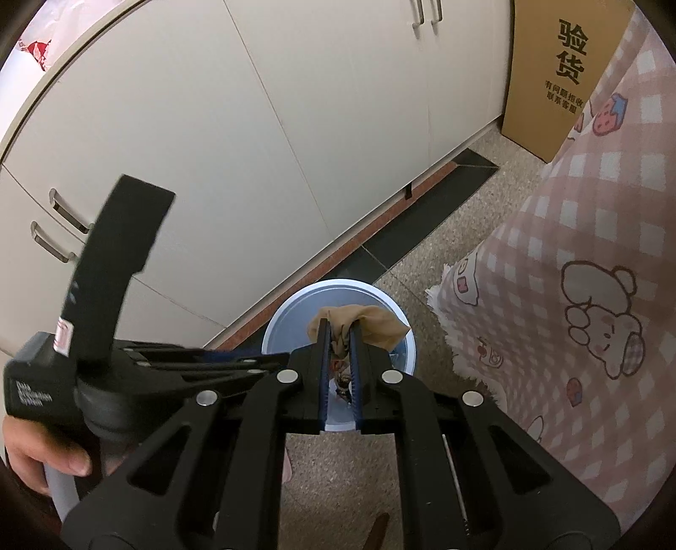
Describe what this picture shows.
A black gripper holds a crumpled tan wad over a round bin on a speckled floor, with pale cabinets on one side and a pink checked cloth with cartoon prints on the other.

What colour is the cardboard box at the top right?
Brown

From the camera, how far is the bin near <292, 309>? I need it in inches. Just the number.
17.7

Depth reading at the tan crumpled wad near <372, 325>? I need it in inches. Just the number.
5.1

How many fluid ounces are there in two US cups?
Two US cups hold 16 US fluid ounces.

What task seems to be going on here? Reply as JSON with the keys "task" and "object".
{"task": "putting something into a bin", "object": "crumpled wad"}

